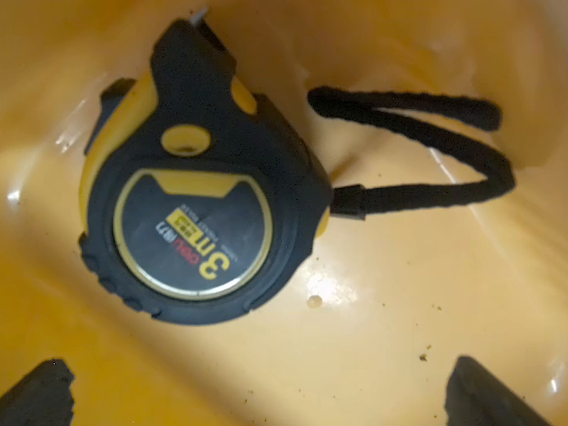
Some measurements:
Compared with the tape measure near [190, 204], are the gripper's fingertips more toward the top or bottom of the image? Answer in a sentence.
The gripper's fingertips are closer to the bottom edge than the tape measure near [190, 204].
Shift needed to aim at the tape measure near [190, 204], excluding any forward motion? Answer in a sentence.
I'd say 2 centimetres to the left and 3 centimetres up.
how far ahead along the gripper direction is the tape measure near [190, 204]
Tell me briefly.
Around 2 centimetres to go.
